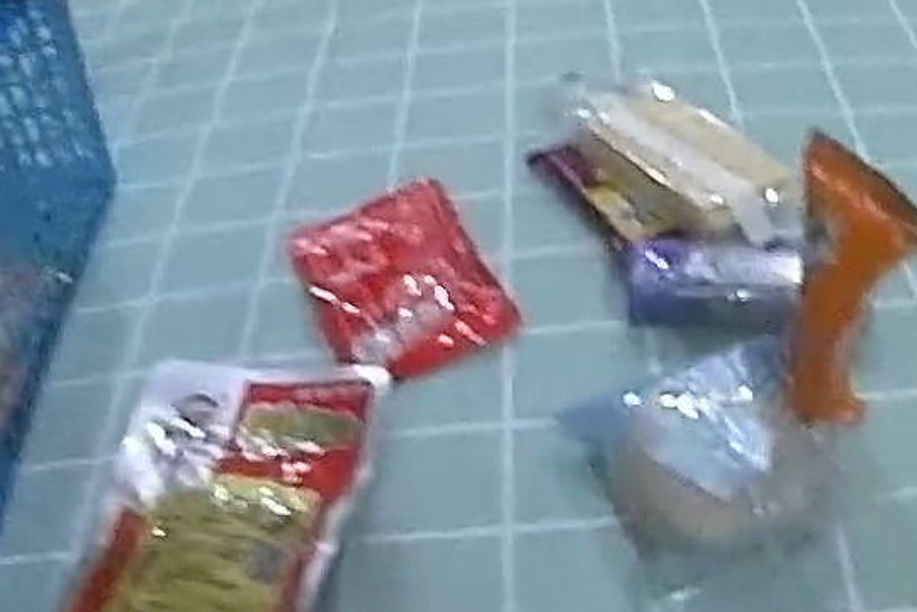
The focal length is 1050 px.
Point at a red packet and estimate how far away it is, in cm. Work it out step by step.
Position in the image: (401, 291)
Opposite edges: (319, 319), (477, 251)
Span in the image = √((477 - 319)² + (319 - 251)²) = 172 px
True span ≈ 5.4 cm
Distance from the camera = focal length × true span / span in the image = 1050 × 5.4 / 172 = 33.0 cm
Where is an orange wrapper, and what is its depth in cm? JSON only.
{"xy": [863, 221], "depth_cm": 22.3}
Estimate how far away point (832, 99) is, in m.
0.372
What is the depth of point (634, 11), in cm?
41.8
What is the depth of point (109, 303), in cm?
33.5
